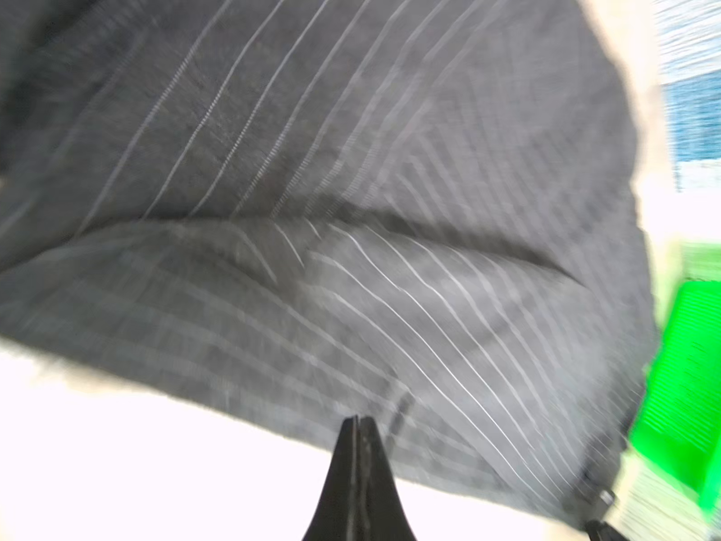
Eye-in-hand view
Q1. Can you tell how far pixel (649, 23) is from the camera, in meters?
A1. approximately 0.32 m

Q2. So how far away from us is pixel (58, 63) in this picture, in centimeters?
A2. approximately 8 cm

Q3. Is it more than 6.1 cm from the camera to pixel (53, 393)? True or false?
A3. true

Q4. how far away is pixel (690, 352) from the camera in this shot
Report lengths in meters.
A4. approximately 0.51 m

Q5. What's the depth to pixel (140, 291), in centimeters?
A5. approximately 11 cm

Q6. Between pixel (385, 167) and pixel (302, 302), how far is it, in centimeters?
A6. approximately 7 cm

